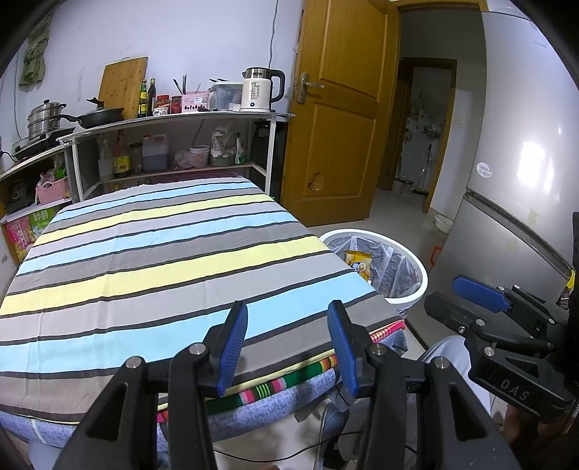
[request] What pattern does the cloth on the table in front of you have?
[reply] Coloured stripes
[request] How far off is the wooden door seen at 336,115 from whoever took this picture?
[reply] about 44.8in
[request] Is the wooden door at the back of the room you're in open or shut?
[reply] Open
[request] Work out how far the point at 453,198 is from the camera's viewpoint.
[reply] about 74.4in
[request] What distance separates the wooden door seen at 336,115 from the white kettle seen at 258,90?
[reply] about 21.0in
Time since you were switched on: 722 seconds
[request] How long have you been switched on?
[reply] 722 seconds
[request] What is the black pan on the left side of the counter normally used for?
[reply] Cooking or frying food
